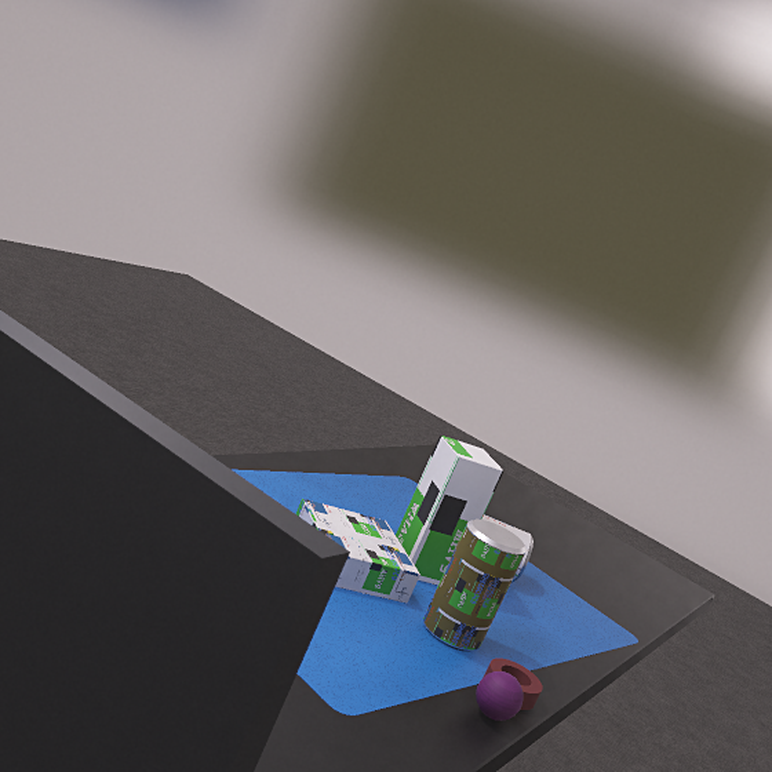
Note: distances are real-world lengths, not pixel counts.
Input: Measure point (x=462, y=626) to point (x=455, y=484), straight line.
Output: 173 mm.
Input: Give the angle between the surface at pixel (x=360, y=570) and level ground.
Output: 90 deg.
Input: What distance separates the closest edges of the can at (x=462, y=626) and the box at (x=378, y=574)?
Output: 26 mm.
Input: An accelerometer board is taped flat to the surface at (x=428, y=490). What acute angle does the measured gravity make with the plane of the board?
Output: 0 deg.
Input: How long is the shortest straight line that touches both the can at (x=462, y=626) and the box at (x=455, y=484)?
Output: 80 mm.
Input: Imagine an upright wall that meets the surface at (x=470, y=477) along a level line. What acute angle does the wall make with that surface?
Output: 0 deg.
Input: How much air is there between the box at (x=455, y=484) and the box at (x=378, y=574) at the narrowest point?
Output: 20 mm.
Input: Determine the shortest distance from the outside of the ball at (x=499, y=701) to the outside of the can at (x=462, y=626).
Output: 82 mm.
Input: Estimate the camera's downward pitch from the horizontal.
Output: 12 deg.
